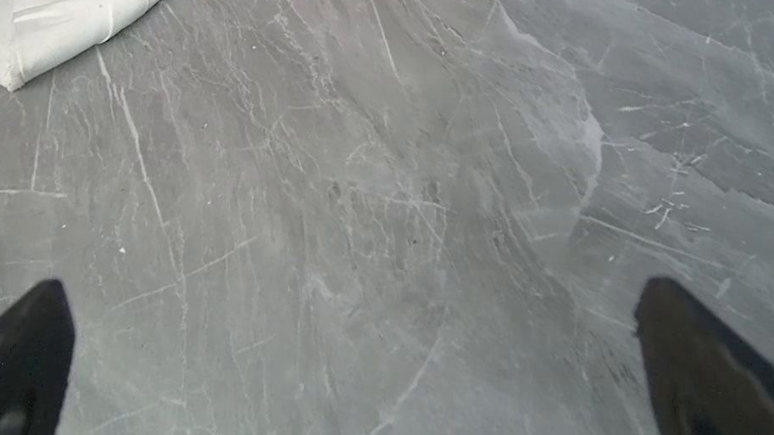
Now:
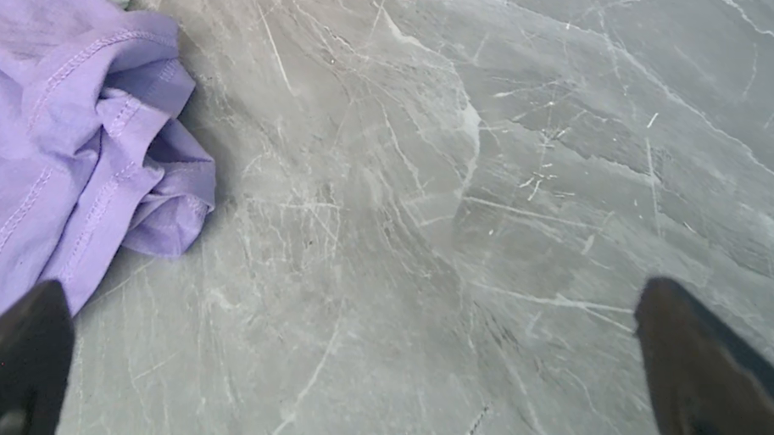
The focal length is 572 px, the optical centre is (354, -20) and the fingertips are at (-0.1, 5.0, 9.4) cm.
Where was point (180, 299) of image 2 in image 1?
[282, 280]
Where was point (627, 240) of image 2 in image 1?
[771, 289]
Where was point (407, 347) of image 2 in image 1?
[514, 367]
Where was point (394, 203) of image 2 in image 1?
[505, 213]
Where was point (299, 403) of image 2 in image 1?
[399, 406]
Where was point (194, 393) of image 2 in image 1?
[293, 378]
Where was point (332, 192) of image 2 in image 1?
[438, 191]
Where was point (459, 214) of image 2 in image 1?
[576, 234]
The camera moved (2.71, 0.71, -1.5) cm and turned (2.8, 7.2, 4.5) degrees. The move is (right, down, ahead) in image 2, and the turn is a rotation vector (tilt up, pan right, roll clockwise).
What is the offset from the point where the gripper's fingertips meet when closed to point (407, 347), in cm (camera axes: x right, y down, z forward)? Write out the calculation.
In image 1: (514, 367)
Lens distortion: small
Without the rotation = (514, 367) rotated by (-2.8, -7.2, -4.5) degrees = (474, 385)
Disparity in x = 474 - 407 = 67 px
Pixels from centre = 474 - 354 = 120 px
Depth = (focal length × move right - pixels from centre × move ahead) / disparity = (572 × 2.71 - 120 × (-1.5)) / 67 = (1550.12 - (-180)) / 67 = 1730.12 / 67 = 25.8 cm
Right of the camera ≈ 2.4 cm
Down from the camera ≈ 15.5 cm
Offset = (right, down, depth) - fingertips = (2.4, 15.5, 25.8) - (-0.1, 5.0, 9.4) = (2.5, 10.5, 16.4) cm
Between the fingers? no
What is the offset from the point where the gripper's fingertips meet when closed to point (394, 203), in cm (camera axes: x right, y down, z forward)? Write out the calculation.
In image 1: (505, 213)
Lens distortion: small
Without the rotation = (505, 213) rotated by (-2.8, -7.2, -4.5) degrees = (451, 230)
Disparity in x = 451 - 394 = 57 px
Pixels from centre = 451 - 354 = 97 px
Depth = (focal length × move right - pixels from centre × move ahead) / disparity = (572 × 2.71 - 97 × (-1.5)) / 57 = (1550.12 - (-145.5)) / 57 = 1695.62 / 57 = 29.7 cm
Right of the camera ≈ 2.1 cm
Down from the camera ≈ 10.9 cm
Offset = (right, down, depth) - fingertips = (2.1, 10.9, 29.7) - (-0.1, 5.0, 9.4) = (2.2, 5.9, 20.3) cm
Between the fingers? no
